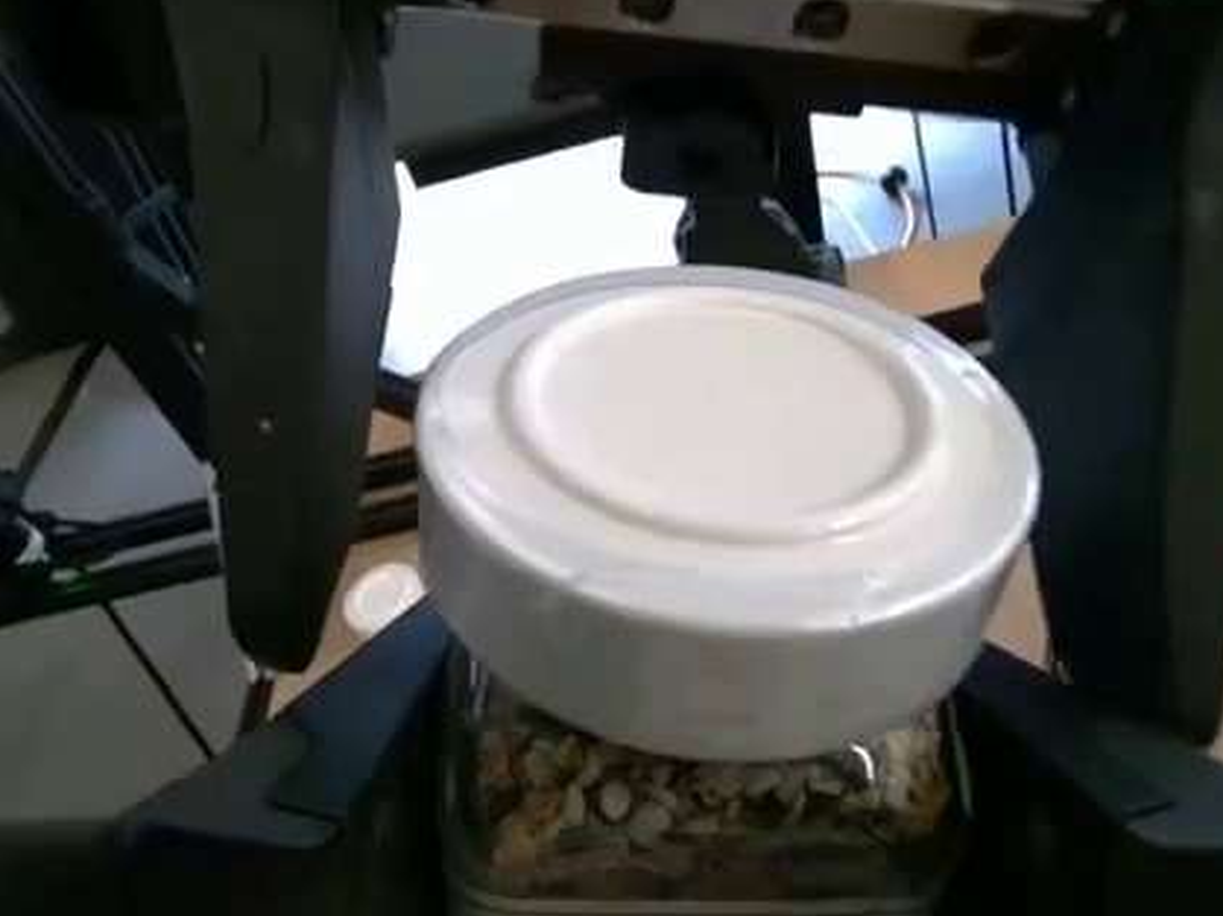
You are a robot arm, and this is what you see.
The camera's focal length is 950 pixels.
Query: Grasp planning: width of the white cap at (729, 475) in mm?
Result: 41 mm or so.
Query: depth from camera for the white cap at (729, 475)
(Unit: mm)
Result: The camera is 64 mm from the white cap at (729, 475).
